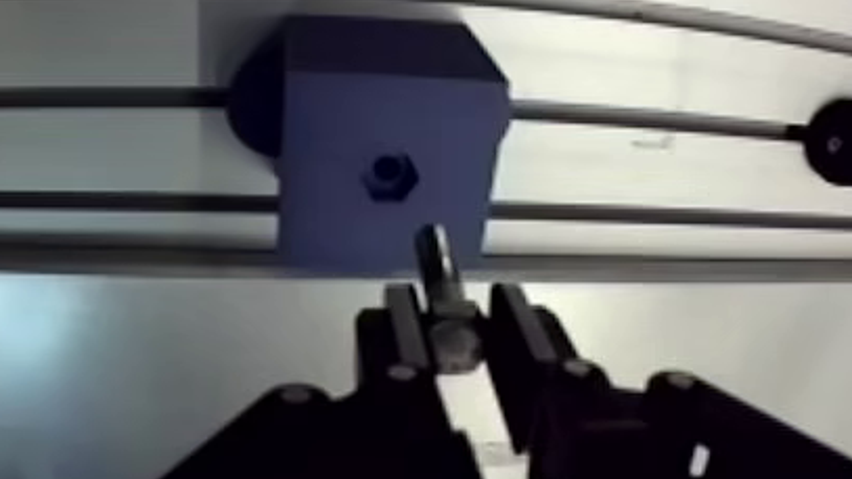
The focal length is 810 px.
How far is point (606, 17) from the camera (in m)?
0.316
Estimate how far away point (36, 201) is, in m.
0.354
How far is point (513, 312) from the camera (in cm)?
16.0
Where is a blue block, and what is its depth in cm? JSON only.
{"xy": [367, 97], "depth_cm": 26.0}
